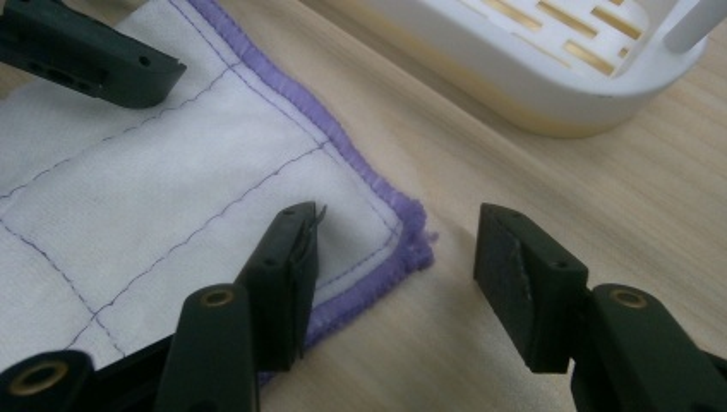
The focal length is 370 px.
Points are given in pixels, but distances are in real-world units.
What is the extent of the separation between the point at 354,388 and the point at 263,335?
0.049 m

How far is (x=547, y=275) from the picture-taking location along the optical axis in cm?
6.8

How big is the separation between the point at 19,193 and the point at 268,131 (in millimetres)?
86

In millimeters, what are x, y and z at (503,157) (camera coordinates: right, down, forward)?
(47, -16, 124)

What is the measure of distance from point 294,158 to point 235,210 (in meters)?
0.025

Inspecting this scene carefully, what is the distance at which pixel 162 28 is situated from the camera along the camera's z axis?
136mm

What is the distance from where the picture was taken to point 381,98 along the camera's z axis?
0.432ft

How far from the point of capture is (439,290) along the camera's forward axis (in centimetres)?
11.2

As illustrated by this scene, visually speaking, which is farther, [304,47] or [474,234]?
[304,47]

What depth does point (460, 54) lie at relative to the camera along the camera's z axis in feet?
0.388

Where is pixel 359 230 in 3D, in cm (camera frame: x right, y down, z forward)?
(-0.1, 0.7, 10.9)

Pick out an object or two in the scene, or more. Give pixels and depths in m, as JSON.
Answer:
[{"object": "cloth", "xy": [172, 198], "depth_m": 0.123}]

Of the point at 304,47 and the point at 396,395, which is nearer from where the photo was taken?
the point at 396,395

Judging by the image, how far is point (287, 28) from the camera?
142 mm

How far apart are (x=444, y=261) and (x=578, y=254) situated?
1.62 inches

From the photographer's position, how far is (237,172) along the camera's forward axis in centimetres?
12.3

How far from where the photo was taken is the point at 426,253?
115 mm

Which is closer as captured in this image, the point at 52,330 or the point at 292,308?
the point at 292,308
